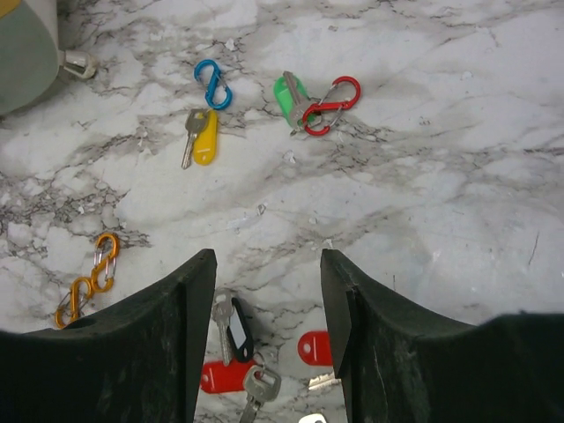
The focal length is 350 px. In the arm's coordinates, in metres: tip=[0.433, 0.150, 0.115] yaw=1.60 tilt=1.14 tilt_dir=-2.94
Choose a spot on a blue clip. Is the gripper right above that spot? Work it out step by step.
Blue clip: at (216, 79)
Going straight down, the gripper lands at: (321, 269)
Error right in the image ≈ -0.083 m
Error up in the image ≈ 0.163 m
Image right, in the arm's axes = (cos(yaw), sin(yaw)) = (cos(1.60), sin(1.60)) = (-0.029, 1.000)
Image up, in the arm's axes = (-sin(yaw), cos(yaw)) = (-1.000, -0.029)
Move = error right · image right + error up · image up = -0.083 · (-0.029, 1.000) + 0.163 · (-1.000, -0.029) = (-0.161, -0.088) m
New position = tip + move = (0.433, 0.150) + (-0.161, -0.088) = (0.272, 0.062) m
Distance to move = √((-0.161)² + (-0.088)²) = 0.183 m
Lined up (within 0.02 m)? 0.183 ≥ 0.02, so no
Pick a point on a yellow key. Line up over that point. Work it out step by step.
Yellow key: at (206, 143)
Going straight down, the gripper lands at: (321, 269)
Error right in the image ≈ -0.091 m
Error up in the image ≈ 0.106 m
Image right, in the arm's axes = (cos(yaw), sin(yaw)) = (cos(1.60), sin(1.60)) = (-0.029, 1.000)
Image up, in the arm's axes = (-sin(yaw), cos(yaw)) = (-1.000, -0.029)
Move = error right · image right + error up · image up = -0.091 · (-0.029, 1.000) + 0.106 · (-1.000, -0.029) = (-0.103, -0.094) m
New position = tip + move = (0.433, 0.150) + (-0.103, -0.094) = (0.330, 0.056) m
Distance to move = √((-0.103)² + (-0.094)²) = 0.139 m
Lined up to begin with (within 0.02 m)? 0.139 ≥ 0.02, so no
